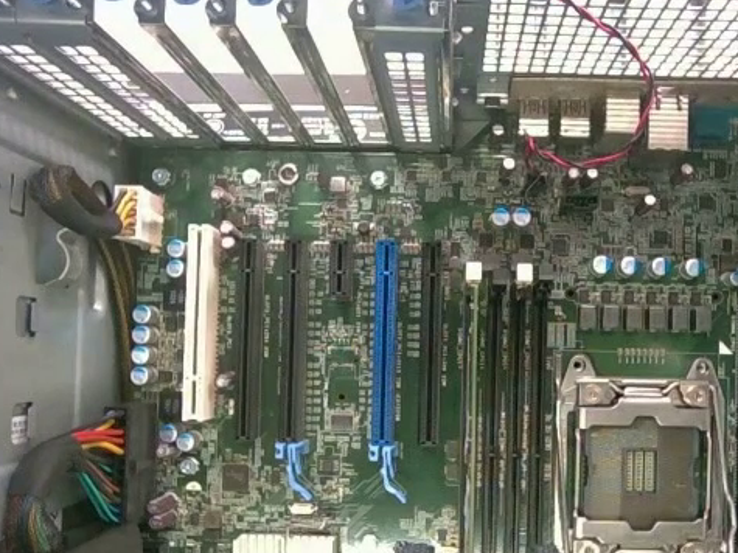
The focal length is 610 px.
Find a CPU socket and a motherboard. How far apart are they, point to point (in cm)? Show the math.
CPU socket: at (642, 488), depth ~ 27.6 cm
Motherboard: at (487, 353), depth ~ 27.9 cm
Offset in the image plane ~ 9.3 cm
Depth offset = 27.9 - 27.6 = 0.3 cm
Total distance = sqrt(offset in the image plane**2 + depth offset**2) = sqrt(9.3**2 + 0.3**2) = 9.3 cm
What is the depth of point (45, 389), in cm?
23.3
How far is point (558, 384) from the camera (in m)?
0.278
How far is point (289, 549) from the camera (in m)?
0.271
